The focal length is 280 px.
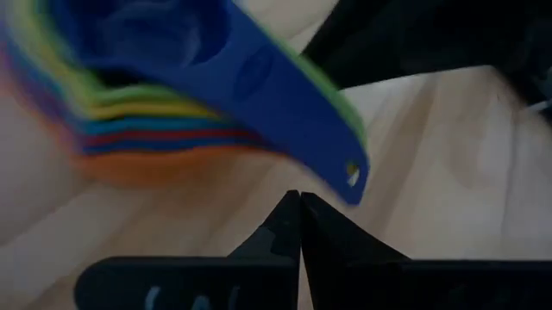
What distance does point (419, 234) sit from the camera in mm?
206

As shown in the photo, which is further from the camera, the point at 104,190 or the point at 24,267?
the point at 104,190

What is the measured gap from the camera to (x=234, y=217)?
148 mm

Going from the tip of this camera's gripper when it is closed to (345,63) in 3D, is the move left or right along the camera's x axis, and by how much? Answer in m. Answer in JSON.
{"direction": "right", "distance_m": 0.018}

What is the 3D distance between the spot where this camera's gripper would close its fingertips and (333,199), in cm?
7.8

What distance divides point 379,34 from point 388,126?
0.464ft

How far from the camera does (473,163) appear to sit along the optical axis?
27.7 centimetres

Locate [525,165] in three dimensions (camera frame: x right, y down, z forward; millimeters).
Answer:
(295, 10, 329)

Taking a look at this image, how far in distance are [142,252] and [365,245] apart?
0.102 m

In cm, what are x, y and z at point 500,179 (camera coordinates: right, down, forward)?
(23.3, 2.3, 28.9)

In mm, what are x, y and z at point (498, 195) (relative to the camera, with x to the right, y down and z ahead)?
(222, 38, 277)

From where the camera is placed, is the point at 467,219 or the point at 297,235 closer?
the point at 297,235

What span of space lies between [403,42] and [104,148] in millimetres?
111

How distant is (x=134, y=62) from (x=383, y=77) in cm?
9.6

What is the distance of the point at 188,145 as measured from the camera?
0.088m

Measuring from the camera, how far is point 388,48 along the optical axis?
110mm

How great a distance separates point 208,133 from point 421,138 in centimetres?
22.2

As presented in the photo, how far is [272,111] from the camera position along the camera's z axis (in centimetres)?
9.3

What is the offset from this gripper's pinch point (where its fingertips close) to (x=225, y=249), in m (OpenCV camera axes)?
(-0.036, 0.027, 0.030)

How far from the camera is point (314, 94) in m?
0.106

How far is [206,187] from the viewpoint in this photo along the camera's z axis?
14.6 cm

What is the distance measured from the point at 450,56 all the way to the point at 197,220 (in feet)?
0.444

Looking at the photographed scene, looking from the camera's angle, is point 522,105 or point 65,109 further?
point 522,105

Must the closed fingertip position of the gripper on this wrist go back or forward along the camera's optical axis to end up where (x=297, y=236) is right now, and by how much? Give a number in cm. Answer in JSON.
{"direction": "back", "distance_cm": 4.1}

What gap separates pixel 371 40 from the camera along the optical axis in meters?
0.108

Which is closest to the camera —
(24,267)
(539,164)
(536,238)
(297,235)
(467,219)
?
(297,235)

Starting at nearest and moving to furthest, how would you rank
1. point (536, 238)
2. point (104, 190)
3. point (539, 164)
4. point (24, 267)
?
1. point (24, 267)
2. point (104, 190)
3. point (536, 238)
4. point (539, 164)
